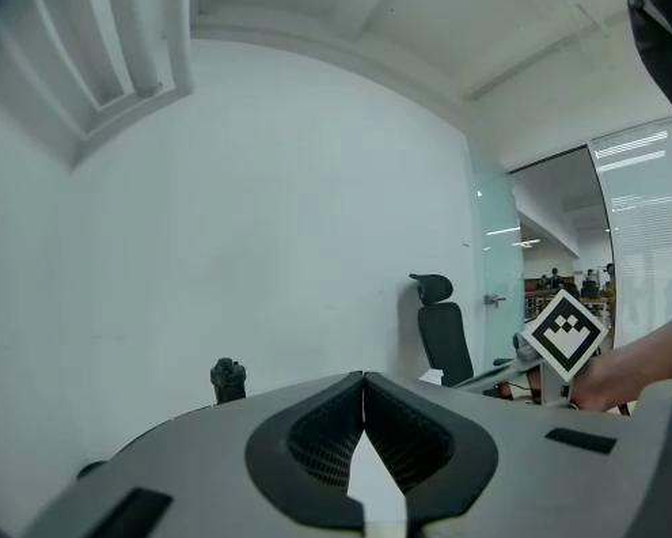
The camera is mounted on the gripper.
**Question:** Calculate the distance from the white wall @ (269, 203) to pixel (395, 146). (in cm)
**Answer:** ~88.6 cm

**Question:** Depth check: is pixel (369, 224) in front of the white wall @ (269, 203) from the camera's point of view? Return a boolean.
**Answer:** false

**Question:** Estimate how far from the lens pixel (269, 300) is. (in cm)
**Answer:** ~83.8 cm

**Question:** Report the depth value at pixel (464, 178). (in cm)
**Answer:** ~141.6 cm

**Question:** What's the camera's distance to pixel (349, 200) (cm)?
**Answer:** ~101.7 cm

